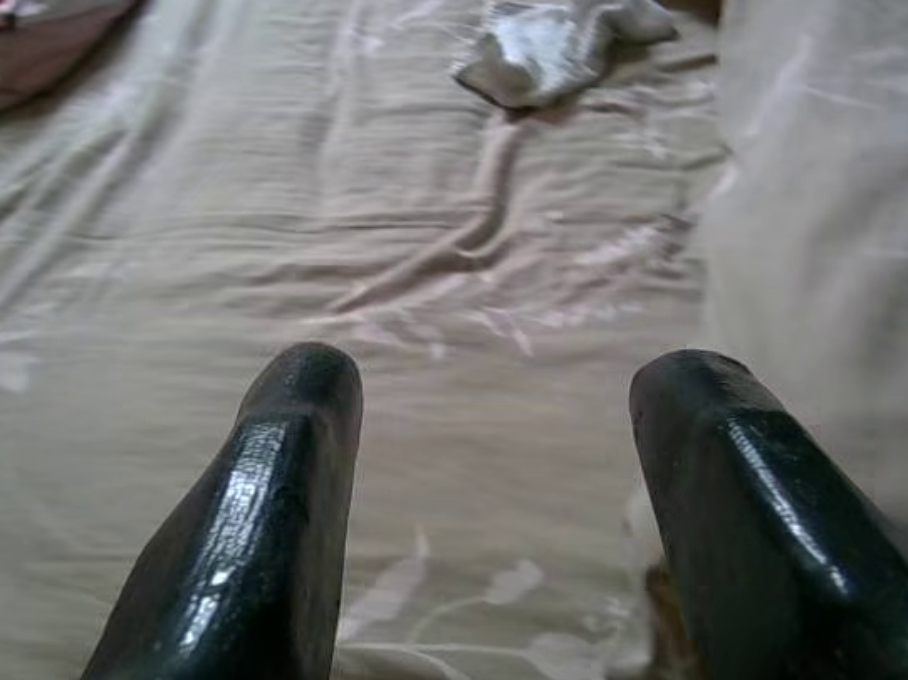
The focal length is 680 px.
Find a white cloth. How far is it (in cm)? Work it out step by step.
Position in the image: (554, 46)
Endpoints: (456, 72), (674, 18)
Apparent size = sqrt((674 - 456)^2 + (72 - 18)^2) = 225 px
Actual size: about 22.5 cm
Distance from the camera = focal length * actual size / apparent size = 680 * 22.5 / 225 = 68.0 cm
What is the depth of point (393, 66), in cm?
66.6
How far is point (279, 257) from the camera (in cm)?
51.7
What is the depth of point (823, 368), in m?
0.275
